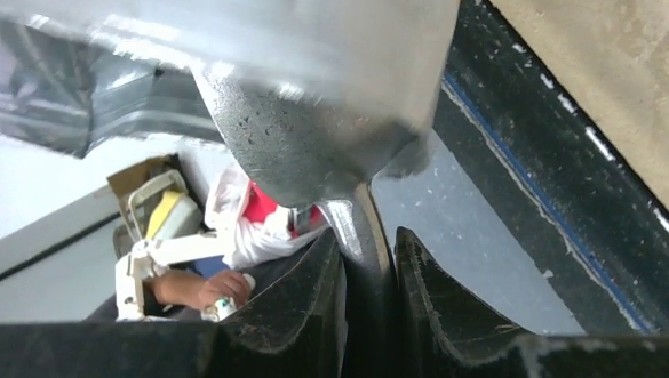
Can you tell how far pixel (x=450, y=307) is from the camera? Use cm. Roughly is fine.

about 9 centimeters

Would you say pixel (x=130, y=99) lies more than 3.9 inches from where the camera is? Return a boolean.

true

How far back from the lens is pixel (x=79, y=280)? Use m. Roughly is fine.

about 2.64 meters

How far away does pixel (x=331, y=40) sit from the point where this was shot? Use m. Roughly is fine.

about 0.09 meters

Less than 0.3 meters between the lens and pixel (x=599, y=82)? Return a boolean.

true

